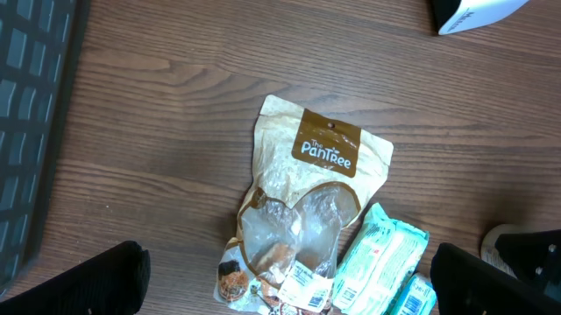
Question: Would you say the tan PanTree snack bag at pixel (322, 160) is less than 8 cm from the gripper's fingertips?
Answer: no

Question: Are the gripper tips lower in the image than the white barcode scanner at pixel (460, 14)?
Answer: yes

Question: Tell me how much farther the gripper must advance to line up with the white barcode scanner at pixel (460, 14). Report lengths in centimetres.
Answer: 25.3 cm

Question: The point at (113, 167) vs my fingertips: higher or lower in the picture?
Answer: higher

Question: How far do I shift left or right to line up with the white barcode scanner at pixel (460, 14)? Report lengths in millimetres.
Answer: 183 mm to the right

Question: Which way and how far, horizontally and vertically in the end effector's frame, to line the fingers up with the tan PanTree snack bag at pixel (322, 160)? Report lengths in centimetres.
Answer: 4.0 cm to the right, then 5.6 cm down

